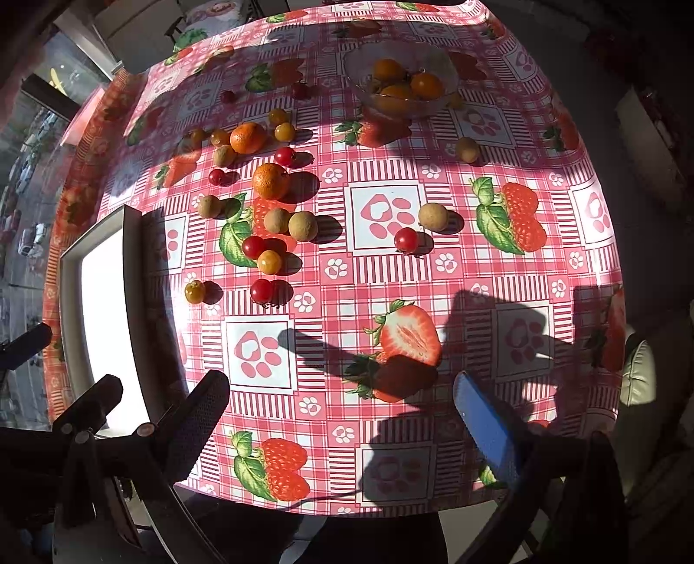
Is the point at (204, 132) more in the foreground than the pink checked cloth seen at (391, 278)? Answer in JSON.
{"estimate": false}
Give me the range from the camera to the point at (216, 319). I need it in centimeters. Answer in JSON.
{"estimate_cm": 24.7}
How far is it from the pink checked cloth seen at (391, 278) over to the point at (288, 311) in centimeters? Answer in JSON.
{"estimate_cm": 9.6}
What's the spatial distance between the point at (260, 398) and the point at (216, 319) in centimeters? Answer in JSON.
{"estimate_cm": 9.0}
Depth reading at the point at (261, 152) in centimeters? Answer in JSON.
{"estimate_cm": 25.8}
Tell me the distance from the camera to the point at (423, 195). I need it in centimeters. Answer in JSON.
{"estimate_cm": 23.2}
